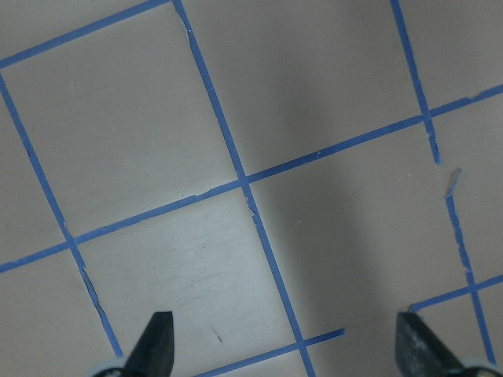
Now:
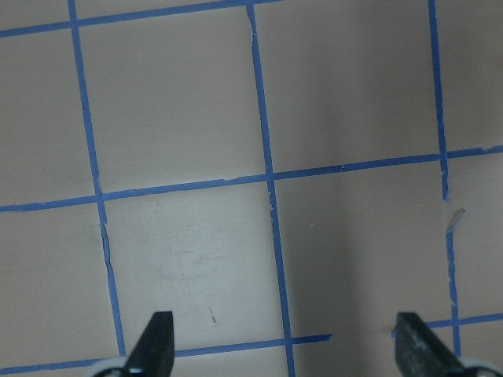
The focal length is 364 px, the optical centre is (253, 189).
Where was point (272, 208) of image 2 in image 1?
[253, 213]
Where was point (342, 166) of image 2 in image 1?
[317, 152]
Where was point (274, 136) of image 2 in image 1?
[237, 136]
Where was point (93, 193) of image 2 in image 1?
[63, 240]
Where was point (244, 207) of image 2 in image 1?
[224, 219]
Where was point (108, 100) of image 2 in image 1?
[52, 139]
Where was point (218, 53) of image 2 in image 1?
[154, 60]
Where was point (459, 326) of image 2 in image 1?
[477, 291]
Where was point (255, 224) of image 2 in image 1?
[239, 234]
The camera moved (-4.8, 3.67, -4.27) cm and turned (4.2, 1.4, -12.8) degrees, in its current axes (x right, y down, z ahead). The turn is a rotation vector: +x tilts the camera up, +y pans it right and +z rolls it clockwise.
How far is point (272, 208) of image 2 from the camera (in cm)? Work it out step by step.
Same point in image 1: (253, 213)
Lens distortion: small
Corrected for the turn = (253, 213) rotated by (-4.2, -1.4, 12.8) degrees = (236, 238)
Disparity in x = 236 − 272 = -36 px
Pixels from centre = 236 − 253 = -17 px
Depth = (focal length × move right − pixels from centre × move ahead) / disparity = (364 × (-4.8) − (-17) × (-4.27)) / (-36) = (-1747.2 − 72.59) / (-36) = -1819.79 / (-36) = 50.5 cm
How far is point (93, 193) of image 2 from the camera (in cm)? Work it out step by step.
Same point in image 1: (63, 240)
Lens distortion: small
Corrected for the turn = (63, 240) rotated by (-4.2, -1.4, 12.8) degrees = (40, 223)
Disparity in x = 40 − 93 = -53 px
Pixels from centre = 40 − 253 = -213 px
Depth = (focal length × move right − pixels from centre × move ahead) / disparity = (364 × (-4.8) − (-213) × (-4.27)) / (-53) = (-1747.2 − 909.51) / (-53) = -2656.71 / (-53) = 50.1 cm
